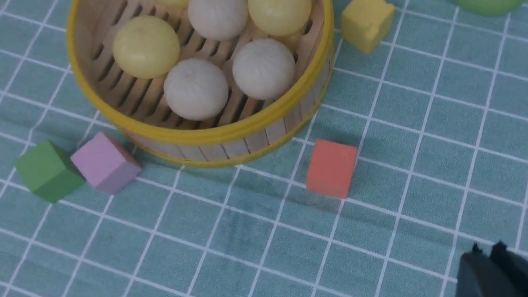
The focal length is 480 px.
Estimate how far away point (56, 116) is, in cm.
47.3
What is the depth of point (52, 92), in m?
0.48
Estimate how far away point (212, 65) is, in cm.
40.3
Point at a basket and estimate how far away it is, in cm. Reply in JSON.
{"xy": [225, 140], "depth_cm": 38.2}
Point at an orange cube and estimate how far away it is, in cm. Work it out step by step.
Position in the image: (335, 156)
Opposite edges: (325, 194), (337, 143)
Span in pixels = √((337 − 325)² + (194 − 143)²) = 52 px
True span ≈ 4.5 cm
Distance = focal length × true span ÷ span in pixels = 480 × 4.5 ÷ 52 = 41.5 cm
